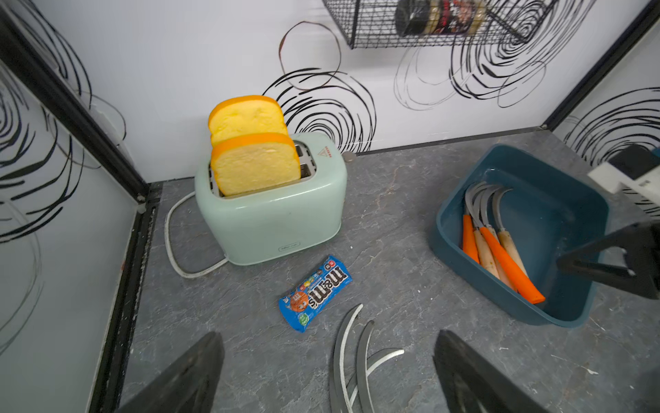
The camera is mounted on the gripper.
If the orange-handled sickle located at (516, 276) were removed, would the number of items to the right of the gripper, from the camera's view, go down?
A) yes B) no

A)

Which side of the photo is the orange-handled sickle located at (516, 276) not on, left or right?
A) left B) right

A)

